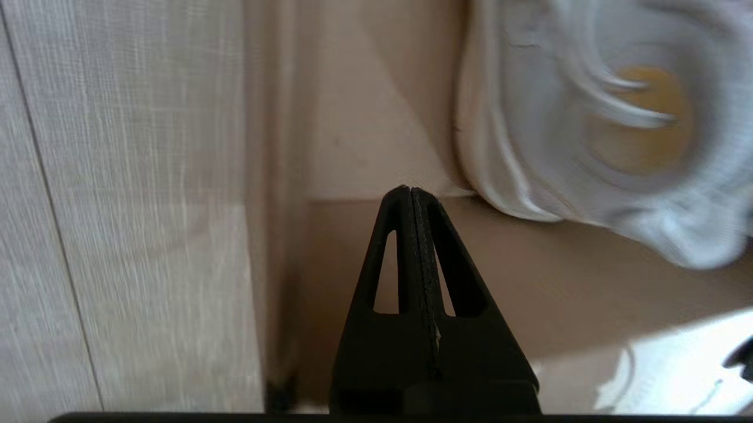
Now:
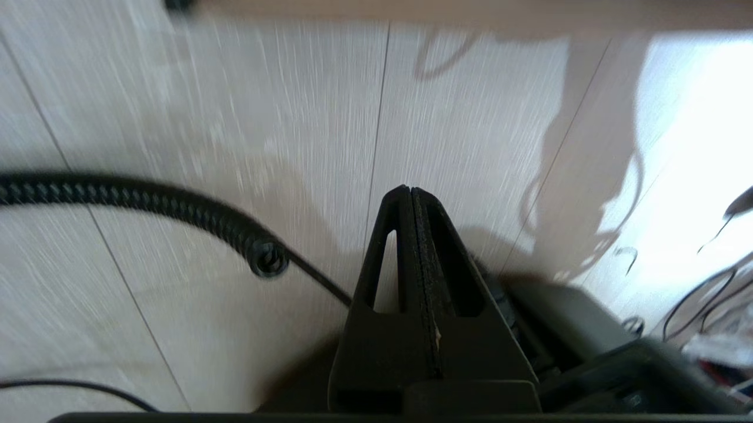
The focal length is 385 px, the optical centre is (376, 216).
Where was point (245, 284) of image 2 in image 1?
out of view
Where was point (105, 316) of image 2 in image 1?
out of view
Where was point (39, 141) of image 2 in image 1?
[90, 395]
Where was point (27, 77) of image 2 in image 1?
[98, 350]
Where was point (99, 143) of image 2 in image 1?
[144, 390]
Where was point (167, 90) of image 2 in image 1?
[218, 345]
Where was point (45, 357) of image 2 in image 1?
out of view
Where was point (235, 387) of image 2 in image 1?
out of view
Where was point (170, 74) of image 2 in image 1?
[223, 335]
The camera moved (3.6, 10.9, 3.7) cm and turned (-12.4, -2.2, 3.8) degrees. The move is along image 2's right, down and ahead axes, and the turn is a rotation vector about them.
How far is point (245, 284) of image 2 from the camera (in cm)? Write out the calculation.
In image 1: out of view, so can't triangulate
Estimated depth ≈ 35.9 cm
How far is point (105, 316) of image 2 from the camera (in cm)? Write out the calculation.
In image 1: out of view, so can't triangulate
Estimated depth ≈ 31.6 cm
